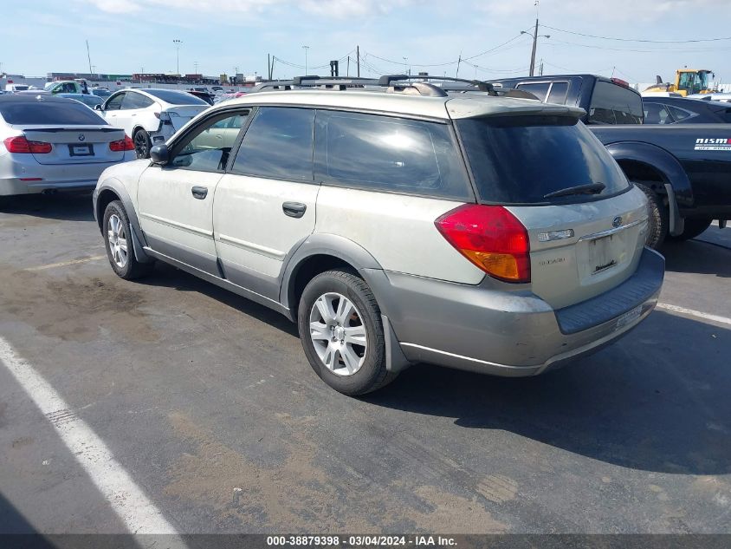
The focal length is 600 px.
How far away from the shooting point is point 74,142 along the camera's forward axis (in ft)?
27.4

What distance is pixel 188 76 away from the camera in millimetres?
74079

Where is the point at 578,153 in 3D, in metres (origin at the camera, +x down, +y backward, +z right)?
(-0.71, -3.53, 1.25)

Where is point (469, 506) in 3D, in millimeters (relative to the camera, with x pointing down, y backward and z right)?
(1045, -2699, 466)

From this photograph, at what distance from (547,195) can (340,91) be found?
1514 millimetres

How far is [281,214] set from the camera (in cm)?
387

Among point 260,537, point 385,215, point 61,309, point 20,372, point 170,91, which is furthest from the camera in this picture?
point 170,91

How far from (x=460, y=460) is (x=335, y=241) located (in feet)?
4.52

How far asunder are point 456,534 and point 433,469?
0.45 m

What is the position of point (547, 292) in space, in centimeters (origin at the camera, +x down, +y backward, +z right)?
(9, -301, 92)

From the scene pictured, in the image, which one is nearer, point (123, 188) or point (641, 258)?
point (641, 258)

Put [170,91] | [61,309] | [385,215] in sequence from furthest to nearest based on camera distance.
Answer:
1. [170,91]
2. [61,309]
3. [385,215]

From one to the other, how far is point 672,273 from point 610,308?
3552 millimetres

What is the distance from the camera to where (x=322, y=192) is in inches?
144

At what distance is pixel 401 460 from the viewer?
9.96ft

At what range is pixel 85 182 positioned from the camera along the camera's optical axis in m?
8.43

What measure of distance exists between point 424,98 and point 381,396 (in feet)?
5.83

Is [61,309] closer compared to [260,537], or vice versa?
[260,537]

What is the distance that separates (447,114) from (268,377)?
1973mm

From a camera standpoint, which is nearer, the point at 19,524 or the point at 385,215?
the point at 19,524

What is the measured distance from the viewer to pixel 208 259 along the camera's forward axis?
15.2 ft

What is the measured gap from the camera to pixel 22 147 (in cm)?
801

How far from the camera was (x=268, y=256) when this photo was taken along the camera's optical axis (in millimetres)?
4000
